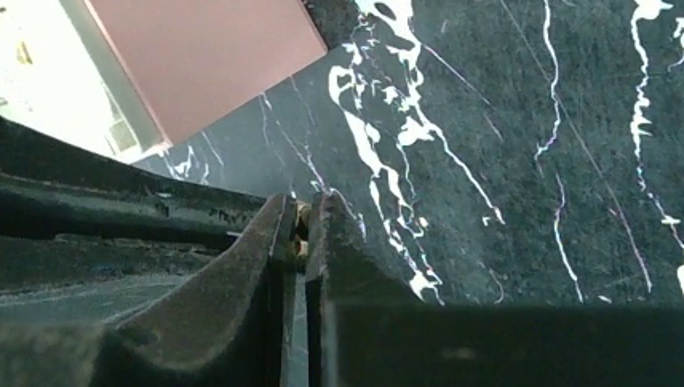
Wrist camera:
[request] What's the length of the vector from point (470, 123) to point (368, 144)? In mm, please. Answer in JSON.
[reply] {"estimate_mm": 60}
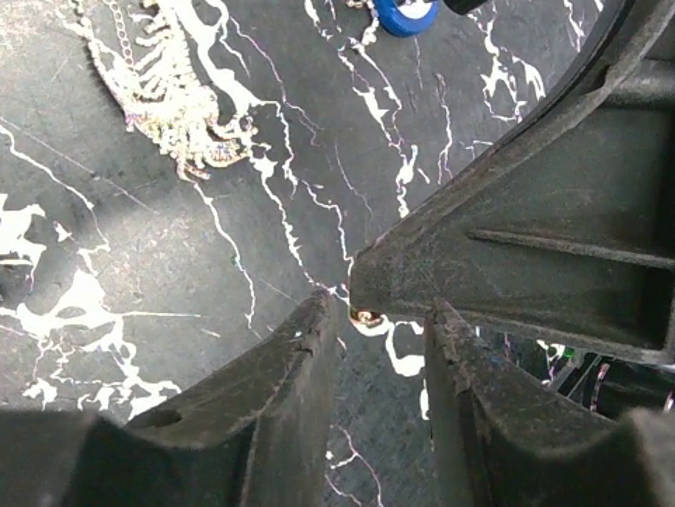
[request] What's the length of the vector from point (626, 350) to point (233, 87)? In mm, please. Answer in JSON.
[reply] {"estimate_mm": 180}
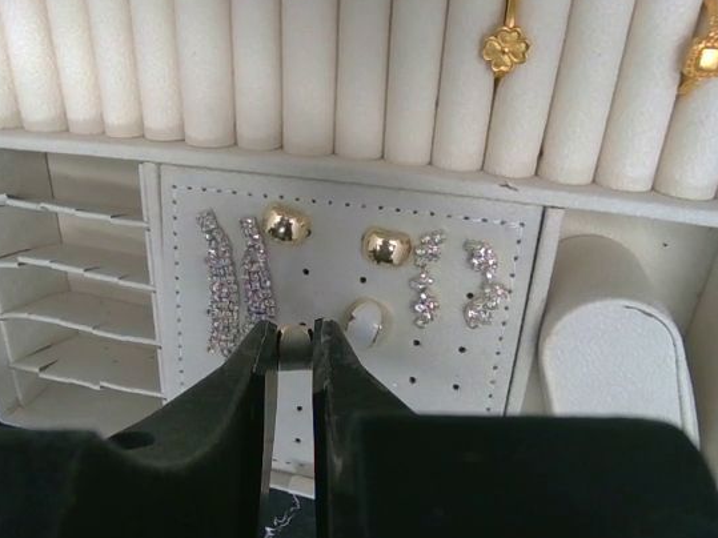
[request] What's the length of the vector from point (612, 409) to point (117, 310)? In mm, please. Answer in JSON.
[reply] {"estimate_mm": 154}
